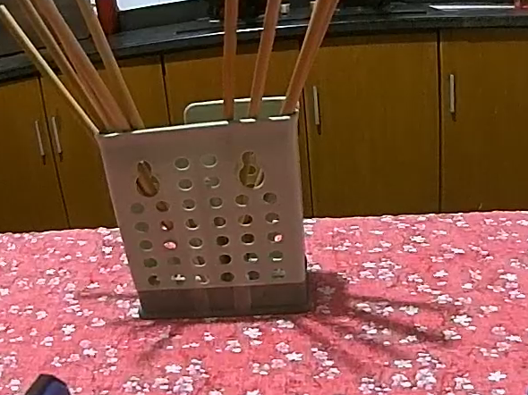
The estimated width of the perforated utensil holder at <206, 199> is 0.127 metres.
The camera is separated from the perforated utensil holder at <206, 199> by 0.356 metres.
